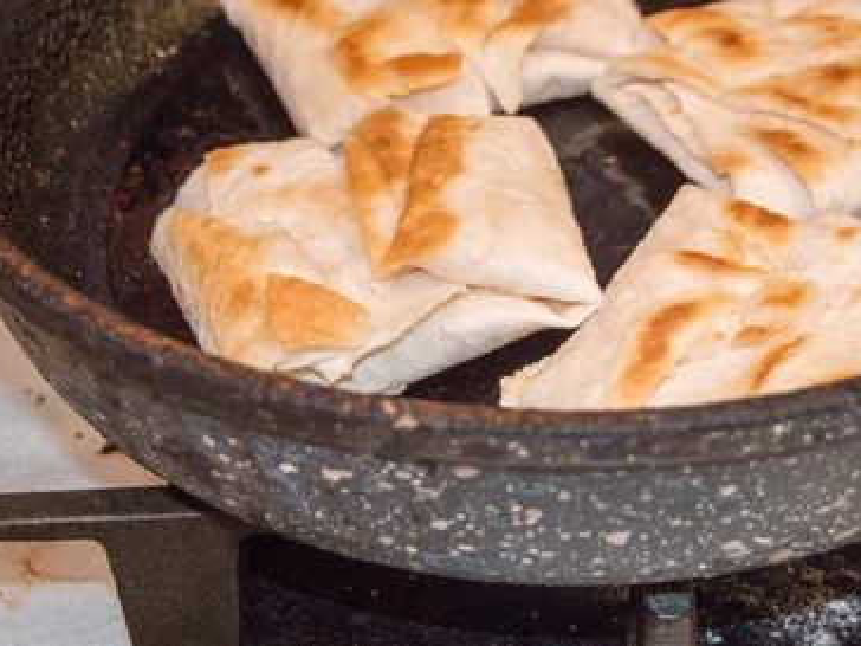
What's the distance to the stuffed tortilla parcel near (x=379, y=252) from the camera position? Tell me briefly.
=> 57.2cm from the camera.
Need depth of the folded tortilla wrap near (x=753, y=313) from the camera. Tell me briefly.
=> Looks like 55.3cm.
